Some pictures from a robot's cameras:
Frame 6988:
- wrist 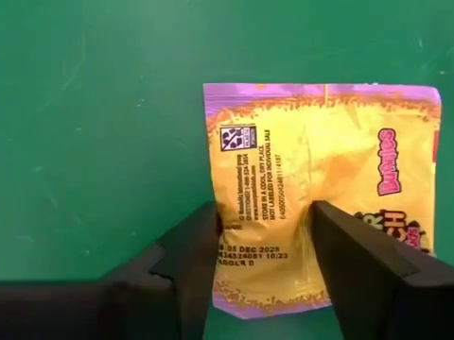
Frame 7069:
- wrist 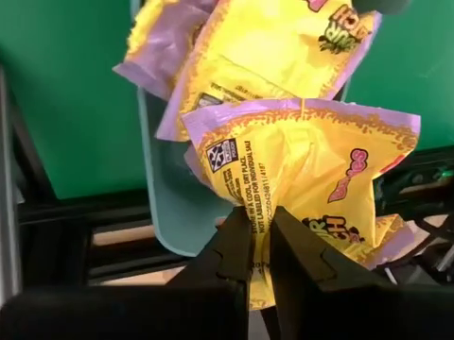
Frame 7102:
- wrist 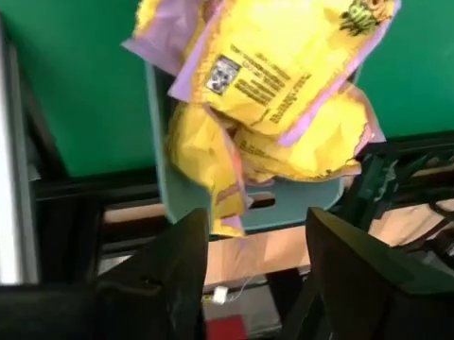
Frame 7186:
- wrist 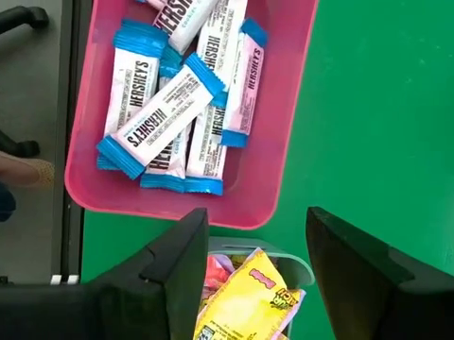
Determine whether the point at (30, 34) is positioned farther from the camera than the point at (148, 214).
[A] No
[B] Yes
[B] Yes
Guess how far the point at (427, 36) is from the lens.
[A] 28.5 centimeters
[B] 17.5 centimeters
[A] 28.5 centimeters
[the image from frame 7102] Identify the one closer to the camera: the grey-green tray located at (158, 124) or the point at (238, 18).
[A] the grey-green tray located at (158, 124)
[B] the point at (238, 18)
[B] the point at (238, 18)
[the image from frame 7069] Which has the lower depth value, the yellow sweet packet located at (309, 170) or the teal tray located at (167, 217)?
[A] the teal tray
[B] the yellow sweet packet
[B] the yellow sweet packet
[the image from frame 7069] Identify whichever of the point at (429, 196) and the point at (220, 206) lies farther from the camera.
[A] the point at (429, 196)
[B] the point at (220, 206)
[A] the point at (429, 196)
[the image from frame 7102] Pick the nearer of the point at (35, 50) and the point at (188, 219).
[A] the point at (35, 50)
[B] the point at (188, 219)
[B] the point at (188, 219)
